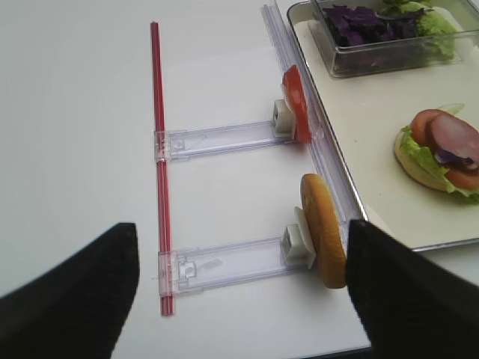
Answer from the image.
**Question:** With a tolerance of 3.6 cm, is the gripper pointed at the tomato slice seen at (295,101)? Yes or no?
**Answer:** No

**Question:** Determine if the end effector, advanced 20 cm along its pointing direction, would still be short of the tomato slice seen at (295,101). Yes or no?
**Answer:** Yes

